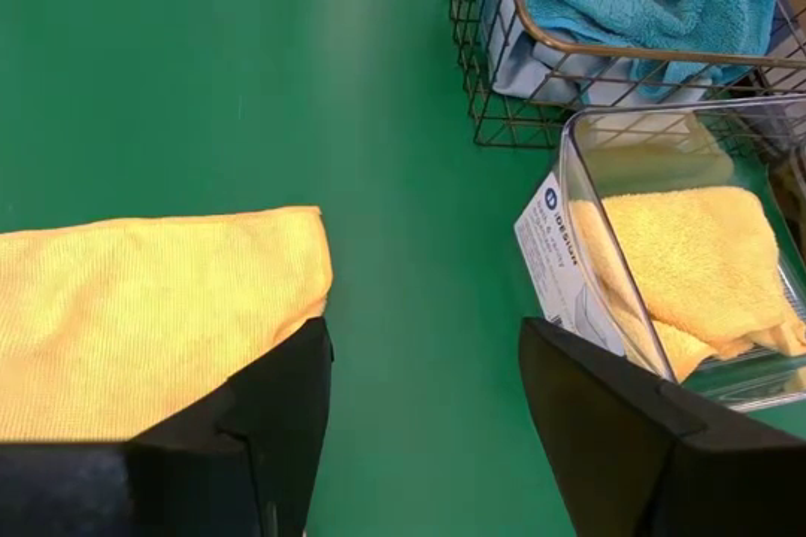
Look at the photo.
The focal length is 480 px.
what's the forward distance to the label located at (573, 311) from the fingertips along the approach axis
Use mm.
147 millimetres
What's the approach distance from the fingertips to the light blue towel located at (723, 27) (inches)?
11.0 inches
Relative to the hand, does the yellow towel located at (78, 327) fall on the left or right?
left
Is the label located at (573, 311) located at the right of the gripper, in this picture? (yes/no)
yes
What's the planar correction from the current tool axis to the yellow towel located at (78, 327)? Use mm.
173 millimetres to the left, 65 millimetres down
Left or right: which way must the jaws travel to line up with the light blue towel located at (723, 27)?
right
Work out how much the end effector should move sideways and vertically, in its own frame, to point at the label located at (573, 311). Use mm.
98 millimetres to the right, 60 millimetres down
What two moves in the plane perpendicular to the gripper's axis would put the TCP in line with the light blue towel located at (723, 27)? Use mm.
233 millimetres to the right, 97 millimetres up
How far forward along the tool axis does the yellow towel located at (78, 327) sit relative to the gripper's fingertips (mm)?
135 millimetres
